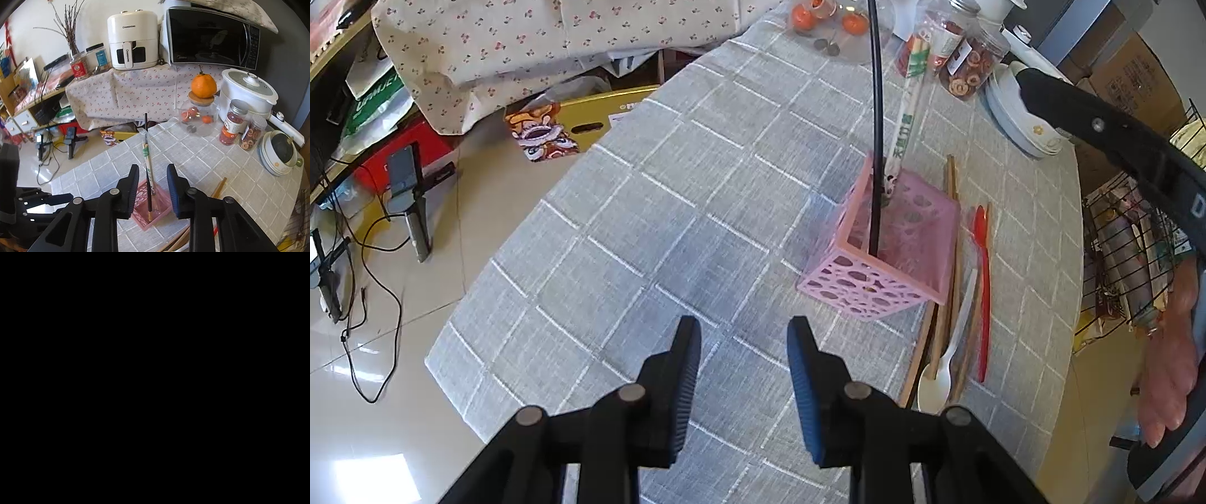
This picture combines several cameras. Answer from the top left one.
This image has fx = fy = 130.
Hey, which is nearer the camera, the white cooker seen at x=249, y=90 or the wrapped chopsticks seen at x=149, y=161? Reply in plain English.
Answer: Comparing the white cooker seen at x=249, y=90 with the wrapped chopsticks seen at x=149, y=161, the nearer to the camera is the wrapped chopsticks.
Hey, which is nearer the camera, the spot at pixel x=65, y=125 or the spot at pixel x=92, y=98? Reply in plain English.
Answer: Comparing the spot at pixel x=65, y=125 with the spot at pixel x=92, y=98, the nearer to the camera is the spot at pixel x=92, y=98.
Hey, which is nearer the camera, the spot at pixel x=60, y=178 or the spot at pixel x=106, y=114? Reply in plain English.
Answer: Comparing the spot at pixel x=60, y=178 with the spot at pixel x=106, y=114, the nearer to the camera is the spot at pixel x=60, y=178.
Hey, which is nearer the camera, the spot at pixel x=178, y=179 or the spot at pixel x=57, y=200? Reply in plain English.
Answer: Comparing the spot at pixel x=178, y=179 with the spot at pixel x=57, y=200, the nearer to the camera is the spot at pixel x=178, y=179.
